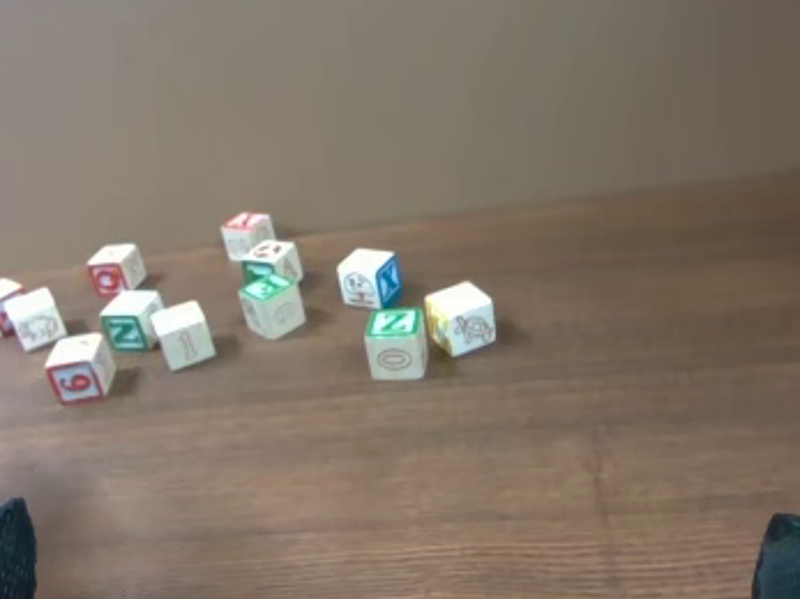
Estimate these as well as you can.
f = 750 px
Input: Which side of the baseball cube located at (x=180, y=323), left or right as the camera sees it, would you poke so that it slides farther from the green-faced cube located at (x=395, y=339)?
Output: right
Input: In the camera image, is it false that the baseball cube located at (x=180, y=323) isn't on the green-faced cube located at (x=395, y=339)'s left?
Output: yes
